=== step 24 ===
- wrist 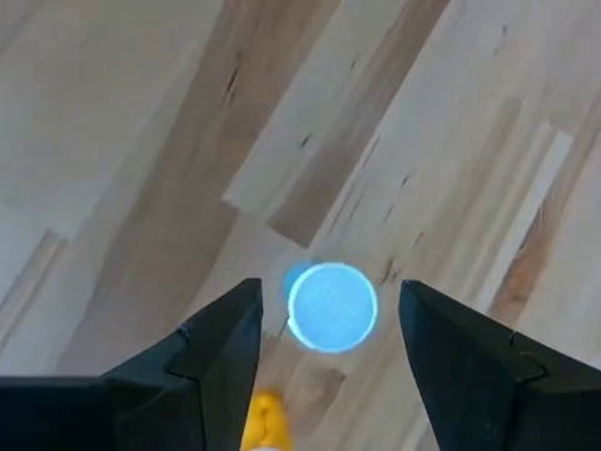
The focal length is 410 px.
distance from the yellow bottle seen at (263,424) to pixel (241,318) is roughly 4 inches
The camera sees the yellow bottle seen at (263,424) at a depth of 7 inches.
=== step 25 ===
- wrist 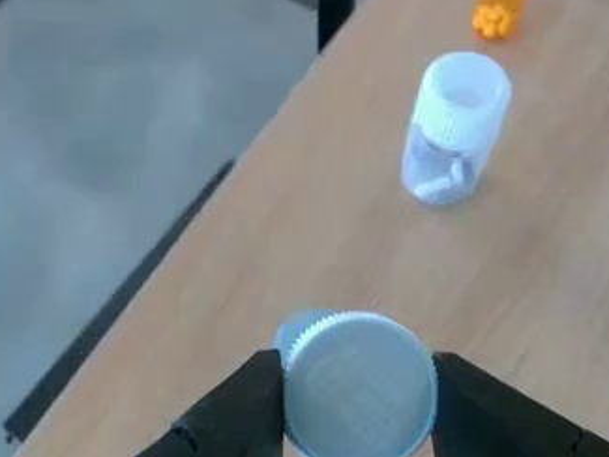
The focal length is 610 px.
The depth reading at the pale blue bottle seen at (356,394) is 4 inches.
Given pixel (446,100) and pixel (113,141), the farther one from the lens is pixel (113,141).
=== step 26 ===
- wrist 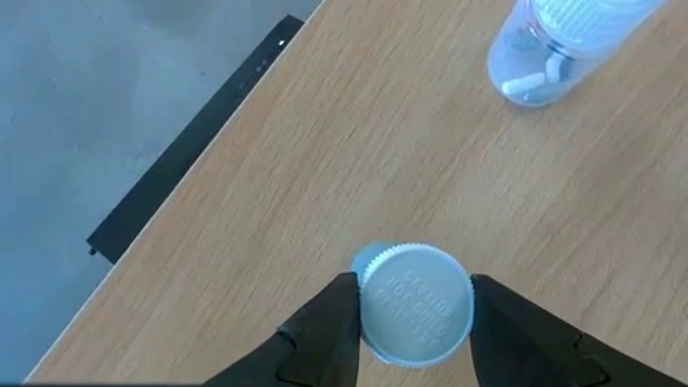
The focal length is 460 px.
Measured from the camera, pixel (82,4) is 49 inches away.
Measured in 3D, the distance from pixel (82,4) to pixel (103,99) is 10 inches.
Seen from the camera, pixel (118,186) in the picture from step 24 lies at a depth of 7 inches.
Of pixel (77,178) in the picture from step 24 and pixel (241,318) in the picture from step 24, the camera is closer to pixel (241,318) in the picture from step 24.
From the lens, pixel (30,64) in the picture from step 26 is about 48 inches away.
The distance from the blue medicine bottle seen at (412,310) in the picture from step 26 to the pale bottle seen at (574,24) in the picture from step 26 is 3 inches.
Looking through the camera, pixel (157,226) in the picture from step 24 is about 7 inches away.
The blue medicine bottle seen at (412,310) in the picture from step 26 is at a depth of 4 inches.
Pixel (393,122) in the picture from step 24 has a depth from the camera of 7 inches.
